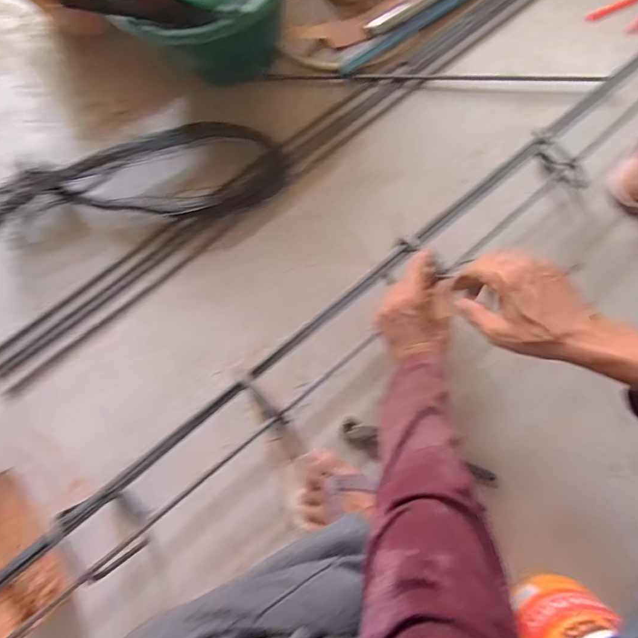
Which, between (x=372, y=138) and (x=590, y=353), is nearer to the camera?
(x=590, y=353)

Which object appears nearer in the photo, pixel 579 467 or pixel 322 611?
pixel 322 611

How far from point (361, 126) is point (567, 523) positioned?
65.1 centimetres

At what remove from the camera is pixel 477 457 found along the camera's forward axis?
2.147ft

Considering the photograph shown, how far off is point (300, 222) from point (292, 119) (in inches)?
6.77

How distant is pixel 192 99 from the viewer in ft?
2.29

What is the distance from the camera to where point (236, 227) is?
68.5 cm

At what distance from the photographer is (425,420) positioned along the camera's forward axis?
40.9 centimetres

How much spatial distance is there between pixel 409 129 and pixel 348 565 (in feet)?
1.98

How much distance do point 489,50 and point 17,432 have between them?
100.0 cm

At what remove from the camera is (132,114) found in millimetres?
696

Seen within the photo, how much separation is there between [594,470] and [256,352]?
50.4 cm

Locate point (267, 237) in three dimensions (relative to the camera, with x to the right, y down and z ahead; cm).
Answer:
(-8.0, -13.3, 68.8)

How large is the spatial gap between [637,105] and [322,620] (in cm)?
81.3

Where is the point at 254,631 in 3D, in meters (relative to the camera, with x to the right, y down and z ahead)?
(-0.034, 0.163, 0.255)

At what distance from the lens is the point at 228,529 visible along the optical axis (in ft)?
2.10

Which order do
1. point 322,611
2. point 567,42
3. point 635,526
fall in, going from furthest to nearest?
point 567,42
point 635,526
point 322,611

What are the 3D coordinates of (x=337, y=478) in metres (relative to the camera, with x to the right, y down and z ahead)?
(0.026, 0.205, 0.607)

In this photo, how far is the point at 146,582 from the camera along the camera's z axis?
628mm

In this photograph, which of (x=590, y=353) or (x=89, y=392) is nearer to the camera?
(x=590, y=353)

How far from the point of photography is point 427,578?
0.950 ft

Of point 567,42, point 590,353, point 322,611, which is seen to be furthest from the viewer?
point 567,42

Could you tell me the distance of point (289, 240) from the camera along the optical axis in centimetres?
68.9
